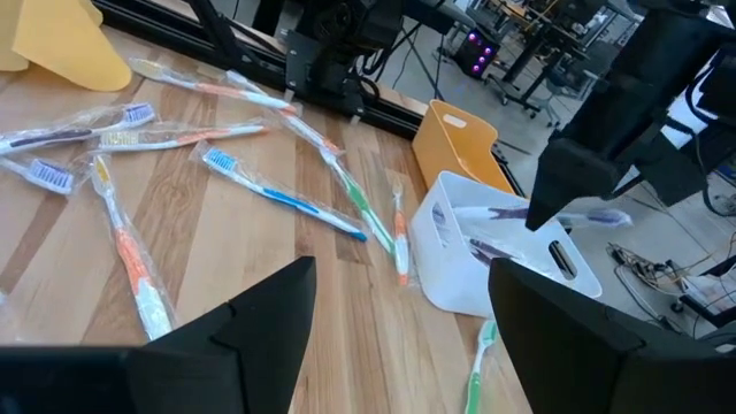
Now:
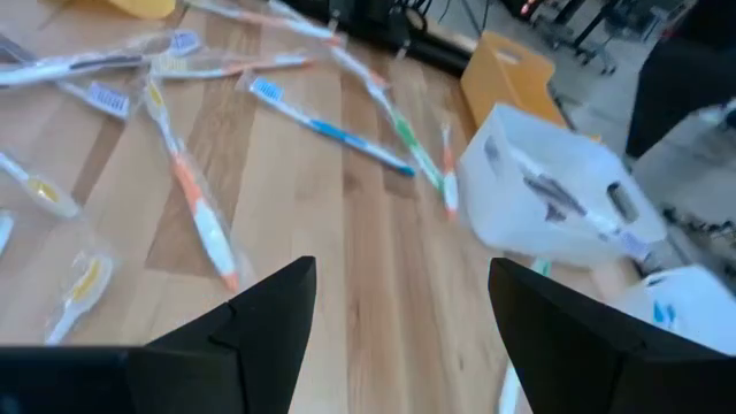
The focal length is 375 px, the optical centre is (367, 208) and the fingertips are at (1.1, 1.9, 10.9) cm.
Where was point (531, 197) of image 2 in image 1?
[474, 263]
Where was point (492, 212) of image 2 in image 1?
[441, 276]
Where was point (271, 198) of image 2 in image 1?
[220, 272]
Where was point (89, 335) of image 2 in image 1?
out of view
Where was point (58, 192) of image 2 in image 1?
out of view
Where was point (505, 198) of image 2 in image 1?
[452, 262]
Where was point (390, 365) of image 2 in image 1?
out of view
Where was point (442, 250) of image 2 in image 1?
[393, 317]
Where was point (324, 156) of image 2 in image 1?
[276, 225]
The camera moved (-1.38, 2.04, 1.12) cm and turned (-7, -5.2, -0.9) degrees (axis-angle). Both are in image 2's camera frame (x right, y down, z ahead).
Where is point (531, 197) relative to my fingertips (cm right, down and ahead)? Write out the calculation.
In image 1: (474, 263)
Lens distortion: small
Without the rotation = (474, 263) rotated by (7, 5.2, 0.9) degrees = (510, 220)
Shift in y = 220 - 197 = 23 px
Pixels from centre = 220 - 208 = 12 px
Depth = (focal length × move down - pixels from centre × move ahead) / shift = (375 × 2.04 - 12 × 1.12) / 23 = (765 - 13.44) / 23 = 751.56 / 23 = 32.7 cm
Right of the camera = (x - centre x) × depth / focal length = (531 - 367) × 32.7 / 375 = 14.3 cm
Down from the camera = (y - centre y) × depth / focal length = (197 - 208) × 32.7 / 375 = -1.0 cm
From the fingertips = (right, down, depth) - fingertips = (14.3, -1.0, 32.7) - (1.1, 1.9, 10.9) = (13.2, -2.9, 21.8) cm
Is that point where the fingertips would close? no
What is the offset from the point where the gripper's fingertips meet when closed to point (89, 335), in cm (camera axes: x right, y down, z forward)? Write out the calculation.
In image 1: out of view, so can't triangulate
Depth by eye ≈ 19.5 cm
Right of the camera ≈ -14.7 cm
Down from the camera ≈ 6.7 cm
From the fingertips = (right, down, depth) - fingertips = (-14.7, 6.7, 19.5) - (1.1, 1.9, 10.9) = (-15.8, 4.8, 8.6) cm
Is that point where the fingertips would close? no
